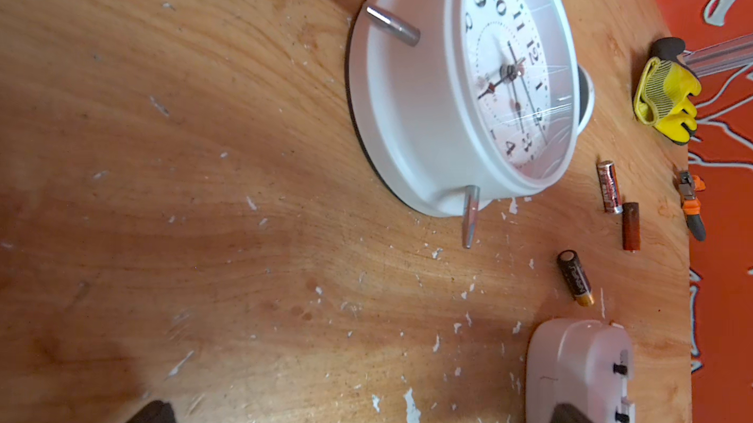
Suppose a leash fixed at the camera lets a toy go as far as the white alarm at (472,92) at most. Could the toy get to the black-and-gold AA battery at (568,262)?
no
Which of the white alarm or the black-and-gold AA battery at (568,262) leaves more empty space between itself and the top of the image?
the black-and-gold AA battery
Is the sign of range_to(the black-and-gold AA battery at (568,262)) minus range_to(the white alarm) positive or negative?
positive
